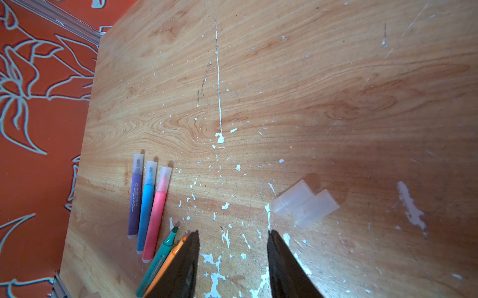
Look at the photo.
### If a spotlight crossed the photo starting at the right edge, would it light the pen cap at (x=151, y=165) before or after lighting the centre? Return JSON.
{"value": "after"}

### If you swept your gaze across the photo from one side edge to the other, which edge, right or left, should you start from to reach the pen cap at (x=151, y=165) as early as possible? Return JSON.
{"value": "left"}

